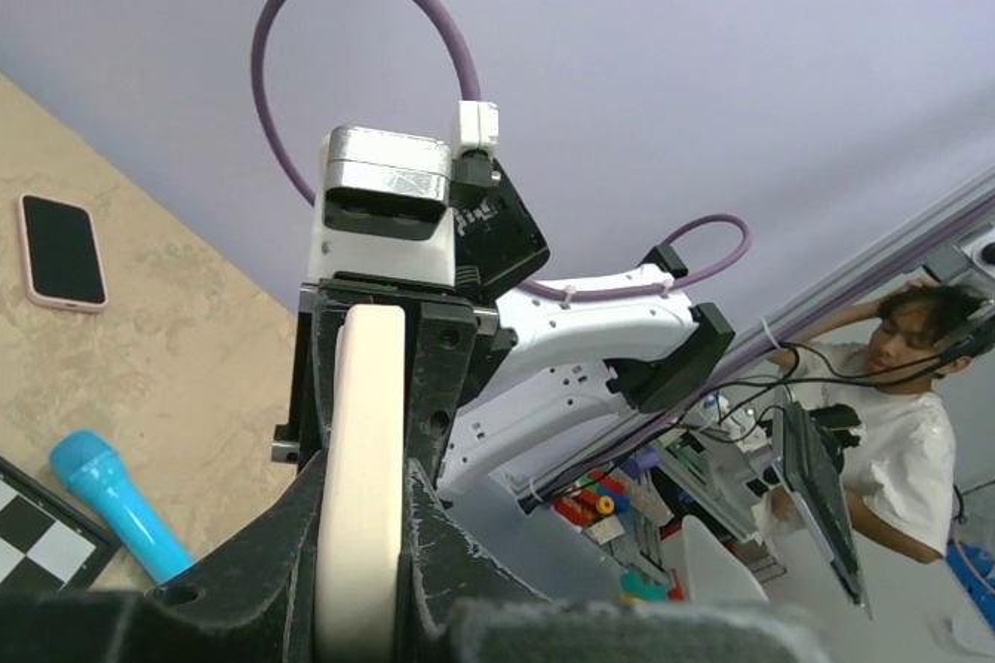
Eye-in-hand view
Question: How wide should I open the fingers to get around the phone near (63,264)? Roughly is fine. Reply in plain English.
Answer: It measures about 8 cm.

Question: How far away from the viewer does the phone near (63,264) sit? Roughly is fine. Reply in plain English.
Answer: Roughly 66 cm.

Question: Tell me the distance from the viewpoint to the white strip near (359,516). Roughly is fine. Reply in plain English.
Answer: Its depth is about 9 cm.

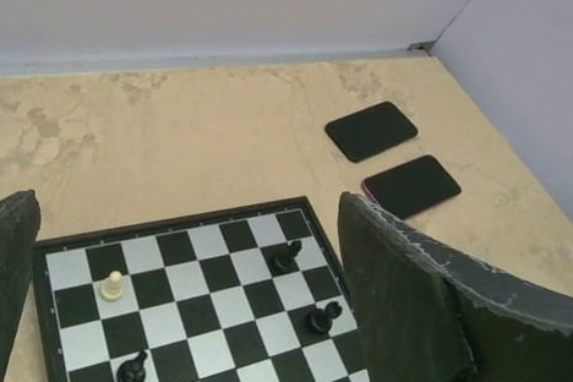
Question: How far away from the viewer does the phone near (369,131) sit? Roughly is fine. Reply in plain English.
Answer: Roughly 76 cm.

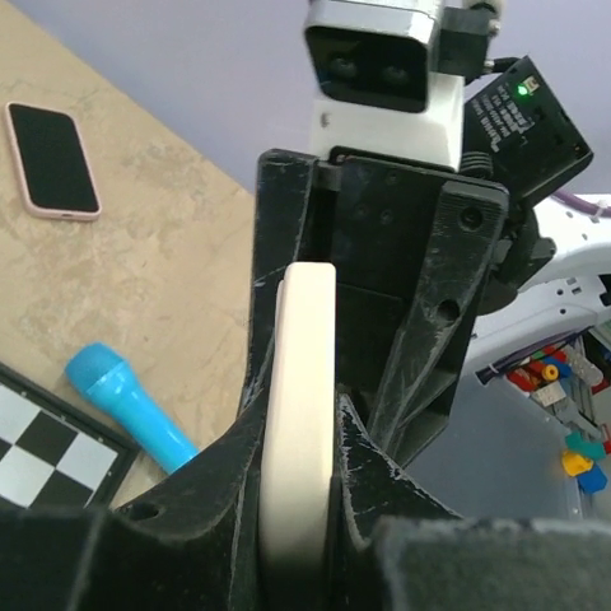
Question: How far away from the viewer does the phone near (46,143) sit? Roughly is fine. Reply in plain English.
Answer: Roughly 59 cm.

